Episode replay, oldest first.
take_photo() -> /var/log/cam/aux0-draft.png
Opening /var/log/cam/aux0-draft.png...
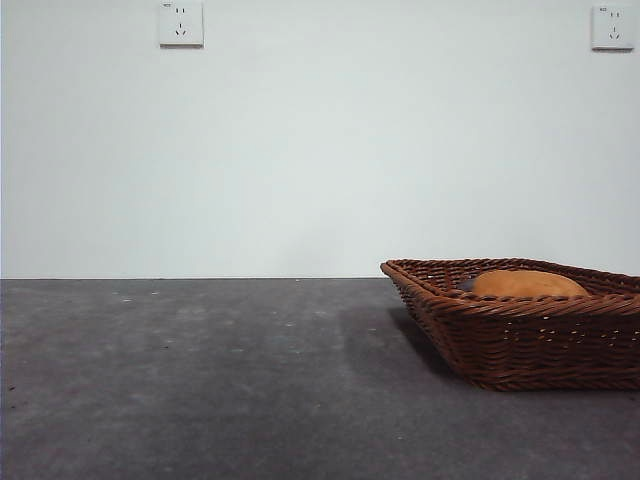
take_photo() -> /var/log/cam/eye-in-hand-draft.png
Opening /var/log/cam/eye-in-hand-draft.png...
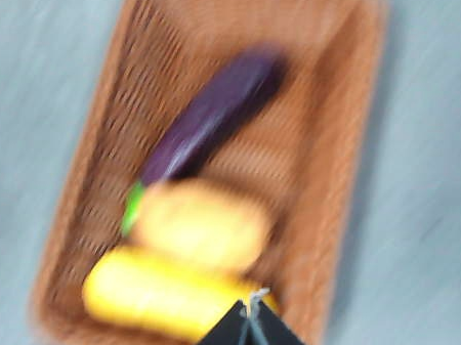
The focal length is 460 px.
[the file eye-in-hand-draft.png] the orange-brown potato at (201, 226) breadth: 2.1 in.
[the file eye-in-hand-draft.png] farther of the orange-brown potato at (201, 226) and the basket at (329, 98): The basket.
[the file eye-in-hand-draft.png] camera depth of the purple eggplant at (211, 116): 13.3 in.
